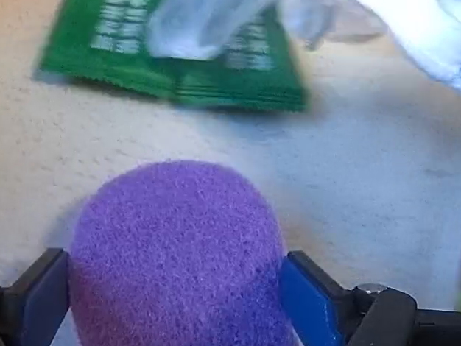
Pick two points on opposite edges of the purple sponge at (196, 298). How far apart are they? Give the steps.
True size ≈ 5.1 cm
Edge pixels: (75, 320), (277, 284)
Apparent size = √((277 − 75)² + (320 − 284)²) = 205 px
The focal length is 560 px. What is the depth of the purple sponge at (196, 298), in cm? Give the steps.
Depth = focal length × true size / apparent size = 560 × 5.1 / 205 = 13.9 cm
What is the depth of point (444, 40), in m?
0.144
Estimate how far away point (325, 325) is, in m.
0.103
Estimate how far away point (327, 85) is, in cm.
27.1
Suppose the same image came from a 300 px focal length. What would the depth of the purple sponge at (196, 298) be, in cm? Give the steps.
Depth = focal length × true size / apparent size = 300 × 5.1 / 205 = 7.5 cm
